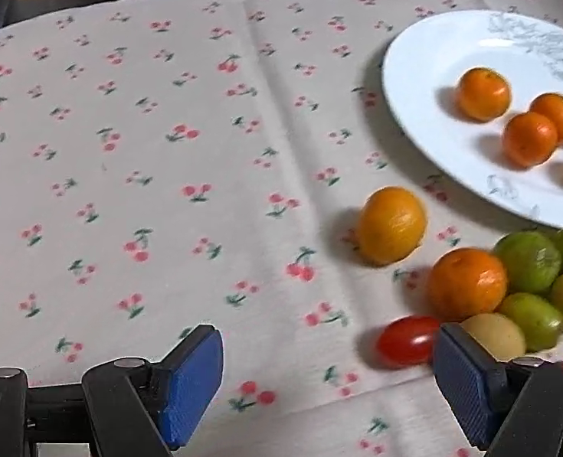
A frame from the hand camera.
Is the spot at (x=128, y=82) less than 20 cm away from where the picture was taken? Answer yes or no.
No.
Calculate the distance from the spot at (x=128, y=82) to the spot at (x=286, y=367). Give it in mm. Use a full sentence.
The 3D distance between the spot at (x=128, y=82) and the spot at (x=286, y=367) comes to 206 mm.
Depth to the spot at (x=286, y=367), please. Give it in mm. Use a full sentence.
The distance between the lens and the spot at (x=286, y=367) is 226 mm.
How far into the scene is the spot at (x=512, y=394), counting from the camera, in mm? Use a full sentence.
The depth of the spot at (x=512, y=394) is 98 mm.
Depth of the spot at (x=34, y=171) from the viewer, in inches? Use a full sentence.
In camera coordinates, the spot at (x=34, y=171) has a depth of 11.4 in.
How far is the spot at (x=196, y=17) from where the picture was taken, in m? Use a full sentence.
The depth of the spot at (x=196, y=17) is 0.380 m.
